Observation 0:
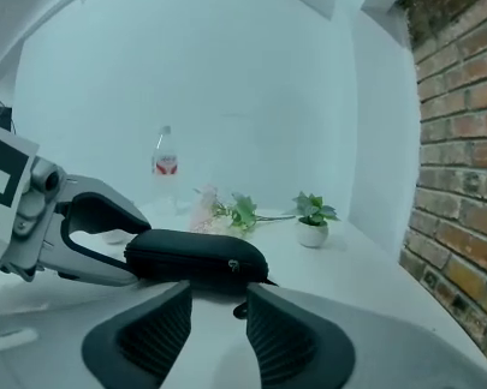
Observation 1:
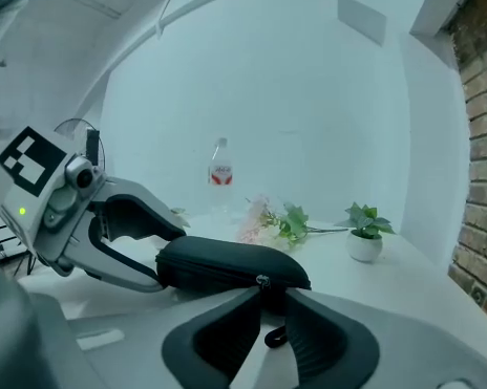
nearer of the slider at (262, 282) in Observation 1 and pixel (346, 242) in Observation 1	the slider at (262, 282) in Observation 1
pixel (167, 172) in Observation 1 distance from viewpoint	89.9 centimetres
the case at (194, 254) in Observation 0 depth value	15.9 centimetres
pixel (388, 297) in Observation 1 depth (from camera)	10.8 centimetres
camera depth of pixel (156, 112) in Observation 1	92.1 centimetres
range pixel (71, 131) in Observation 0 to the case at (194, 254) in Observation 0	111.8 centimetres
